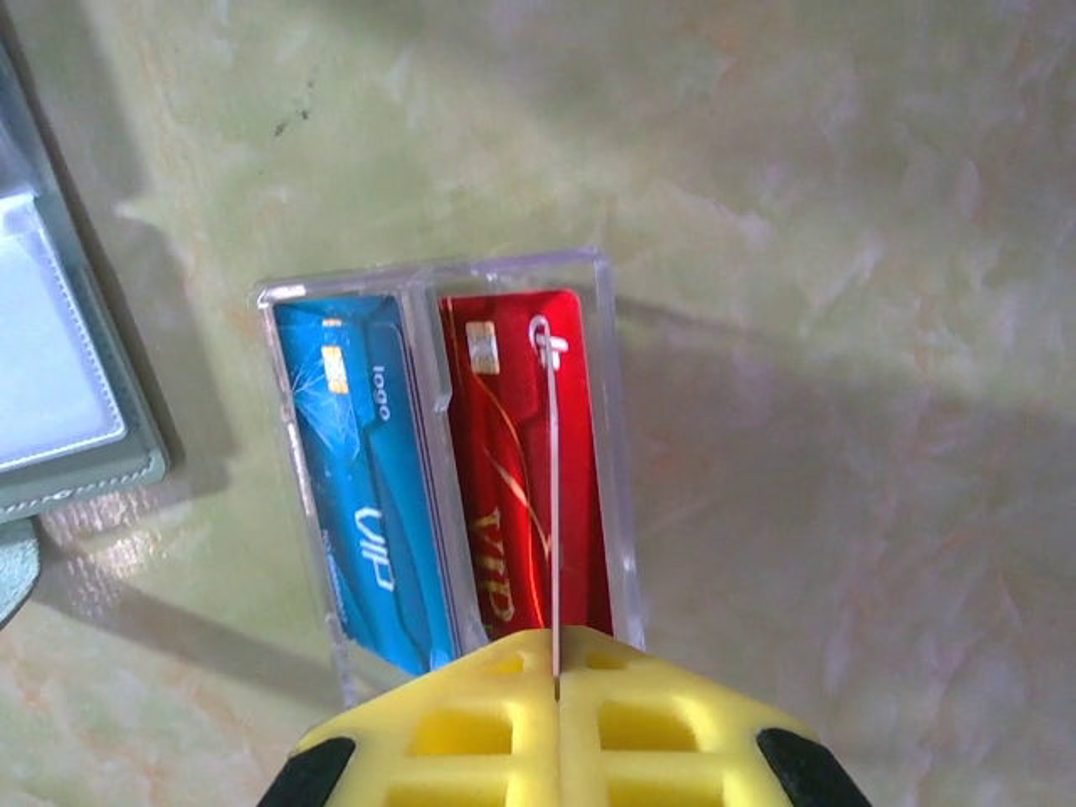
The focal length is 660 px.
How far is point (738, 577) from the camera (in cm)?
20.2
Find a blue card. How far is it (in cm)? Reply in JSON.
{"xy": [342, 343], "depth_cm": 14.3}
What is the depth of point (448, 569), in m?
0.140
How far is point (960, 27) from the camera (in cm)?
17.2
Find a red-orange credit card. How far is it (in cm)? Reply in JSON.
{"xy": [498, 335], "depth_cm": 13.4}
